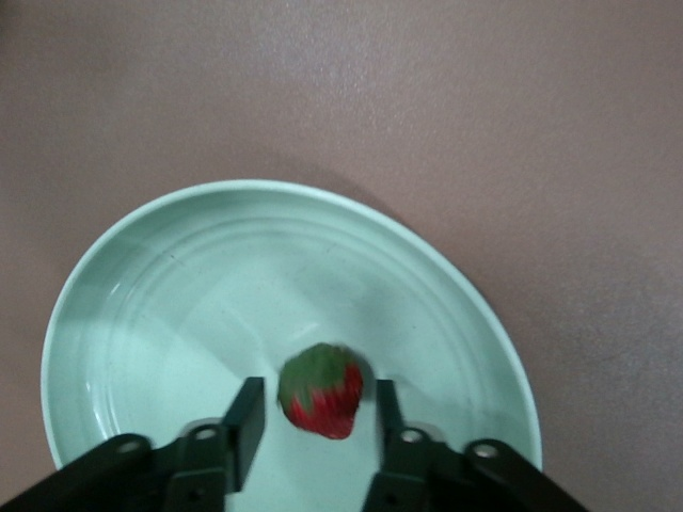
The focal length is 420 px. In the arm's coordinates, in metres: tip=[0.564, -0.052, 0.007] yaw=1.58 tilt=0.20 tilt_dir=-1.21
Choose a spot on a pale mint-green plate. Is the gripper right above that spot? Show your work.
Pale mint-green plate: at (221, 277)
Spot straight below the gripper: (318, 416)
Error right in the picture ≈ -0.043 m
Error up in the picture ≈ 0.053 m
Picture right, in the arm's axes = (cos(yaw), sin(yaw)) = (cos(1.58), sin(1.58)) = (-0.009, 1.000)
Picture up, in the arm's axes = (-sin(yaw), cos(yaw)) = (-1.000, -0.009)
Move = error right · picture right + error up · picture up = -0.043 · (-0.009, 1.000) + 0.053 · (-1.000, -0.009) = (-0.053, -0.043) m
Goal = tip + move = (0.564, -0.052) + (-0.053, -0.043) = (0.511, -0.095) m
Length of the move = √((-0.053)² + (-0.043)²) = 0.068 m
Lined up (within 0.02 m)? 0.068 ≥ 0.02, so no
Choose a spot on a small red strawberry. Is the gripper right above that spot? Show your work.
Small red strawberry: at (321, 381)
Spot straight below the gripper: (318, 416)
Error right in the picture ≈ 0.004 m
Error up in the picture ≈ 0.021 m
Picture right, in the arm's axes = (cos(yaw), sin(yaw)) = (cos(1.58), sin(1.58)) = (-0.009, 1.000)
Picture up, in the arm's axes = (-sin(yaw), cos(yaw)) = (-1.000, -0.009)
Move = error right · picture right + error up · picture up = 0.004 · (-0.009, 1.000) + 0.021 · (-1.000, -0.009) = (-0.021, 0.004) m
Goal = tip + move = (0.564, -0.052) + (-0.021, 0.004) = (0.543, -0.048) m
Length of the move = √((-0.021)² + 0.004²) = 0.021 m
Lined up (within 0.02 m)? 0.021 ≥ 0.02, so no
